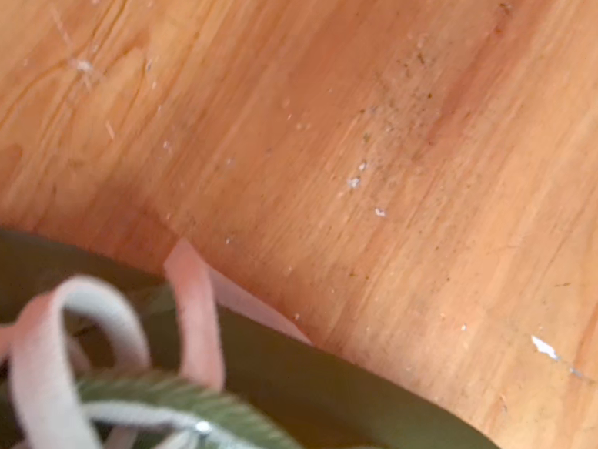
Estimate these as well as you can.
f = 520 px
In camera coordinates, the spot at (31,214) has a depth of 158 millimetres.
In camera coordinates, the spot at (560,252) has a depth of 223 millimetres.
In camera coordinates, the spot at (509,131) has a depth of 223 millimetres.
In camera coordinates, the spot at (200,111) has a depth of 182 millimetres.
